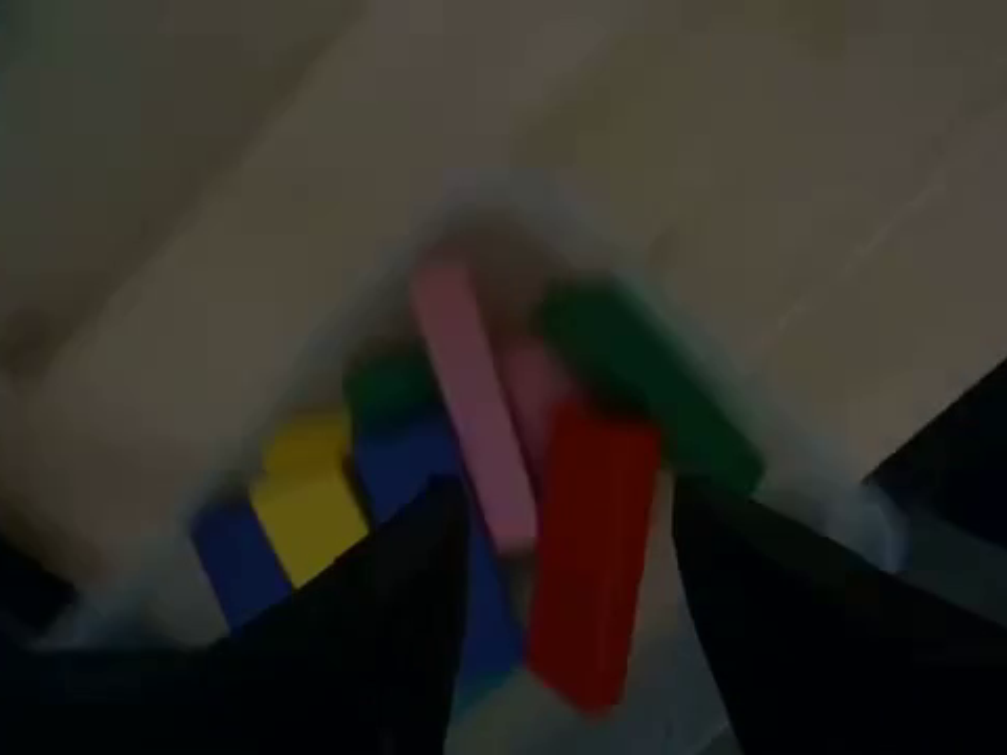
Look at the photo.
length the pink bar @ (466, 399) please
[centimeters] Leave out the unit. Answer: 7.2
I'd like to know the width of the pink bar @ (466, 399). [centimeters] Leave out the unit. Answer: 1.4
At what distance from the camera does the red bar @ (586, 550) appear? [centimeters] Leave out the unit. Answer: 15.9
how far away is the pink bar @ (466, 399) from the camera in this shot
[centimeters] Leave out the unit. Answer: 15.5
